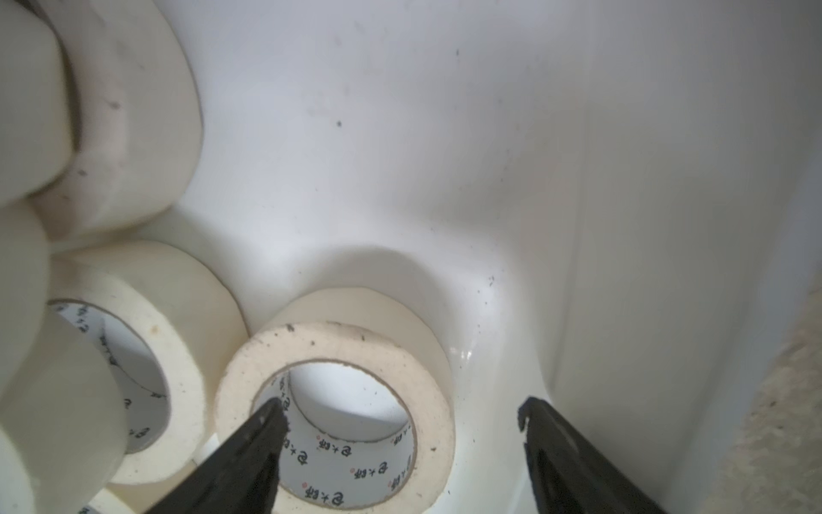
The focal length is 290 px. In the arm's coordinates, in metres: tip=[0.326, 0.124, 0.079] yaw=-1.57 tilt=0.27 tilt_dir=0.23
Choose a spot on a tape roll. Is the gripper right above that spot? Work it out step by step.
Tape roll: pixel (135, 293)
Where the gripper would land: (411, 378)
Error right in the picture ≈ -0.122 m
Error up in the picture ≈ 0.027 m
Picture right, in the arm's axes = (cos(yaw), sin(yaw)) = (cos(-1.57), sin(-1.57)) = (0.001, -1.000)
Picture up, in the arm's axes = (-sin(yaw), cos(yaw)) = (1.000, 0.001)
Move = error right × picture right + error up × picture up = -0.122 × (0.001, -1.000) + 0.027 × (1.000, 0.001) = (0.027, 0.122) m
New position = tip + move = (0.326, 0.124) + (0.027, 0.122) = (0.353, 0.246) m
Length of the move = √(0.027² + 0.122²) = 0.125 m
Lined up (within 0.02 m)? 0.125 ≥ 0.02, so no
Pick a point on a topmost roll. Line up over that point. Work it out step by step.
Topmost roll: pixel (129, 172)
Where the gripper would land: (411, 378)
Error right in the picture ≈ -0.114 m
Error up in the picture ≈ 0.075 m
Picture right, in the arm's axes = (cos(yaw), sin(yaw)) = (cos(-1.57), sin(-1.57)) = (0.001, -1.000)
Picture up, in the arm's axes = (-sin(yaw), cos(yaw)) = (1.000, 0.001)
Move = error right × picture right + error up × picture up = -0.114 × (0.001, -1.000) + 0.075 × (1.000, 0.001) = (0.075, 0.114) m
New position = tip + move = (0.326, 0.124) + (0.075, 0.114) = (0.401, 0.238) m
Length of the move = √(0.075² + 0.114²) = 0.136 m
Already lined up (within 0.02 m)? 0.136 ≥ 0.02, so no
